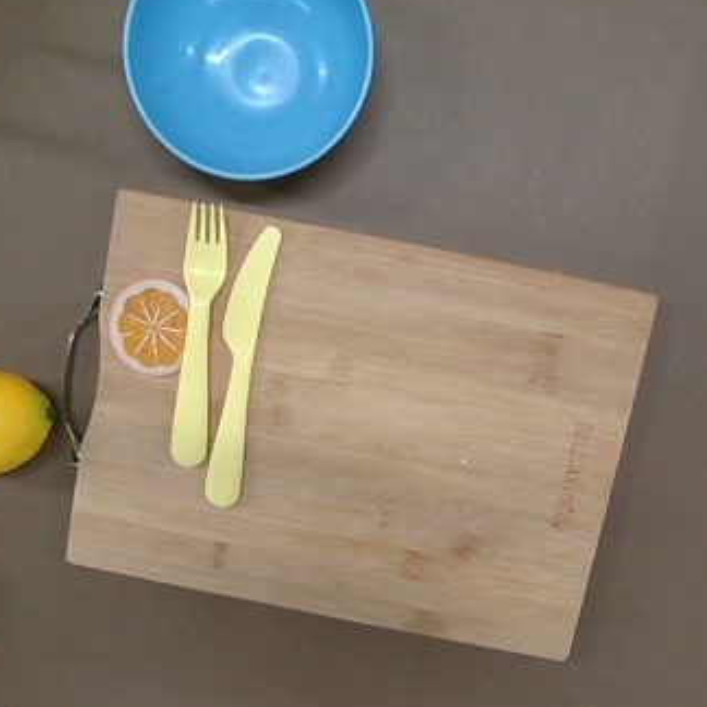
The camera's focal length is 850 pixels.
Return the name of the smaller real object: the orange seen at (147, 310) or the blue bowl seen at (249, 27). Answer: the orange
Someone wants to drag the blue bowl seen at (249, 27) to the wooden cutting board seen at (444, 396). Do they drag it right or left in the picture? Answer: right
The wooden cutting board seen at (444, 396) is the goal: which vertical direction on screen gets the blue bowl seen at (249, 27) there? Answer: down
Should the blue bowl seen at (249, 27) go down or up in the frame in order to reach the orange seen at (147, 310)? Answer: down
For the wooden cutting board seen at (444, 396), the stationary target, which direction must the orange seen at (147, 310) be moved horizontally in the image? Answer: right
